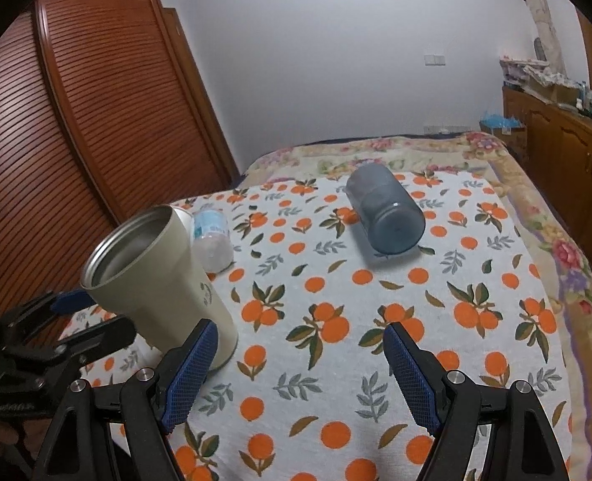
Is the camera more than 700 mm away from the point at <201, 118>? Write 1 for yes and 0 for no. 1
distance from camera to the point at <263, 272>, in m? Depth: 0.294 m.
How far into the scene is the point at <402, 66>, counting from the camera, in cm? The camera is 153.4 cm from the point at <402, 66>.
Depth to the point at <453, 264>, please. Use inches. Around 8.8 in.
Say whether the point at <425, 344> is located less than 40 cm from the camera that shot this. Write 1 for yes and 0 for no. 1
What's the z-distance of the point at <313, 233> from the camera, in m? Depth: 0.327 m.
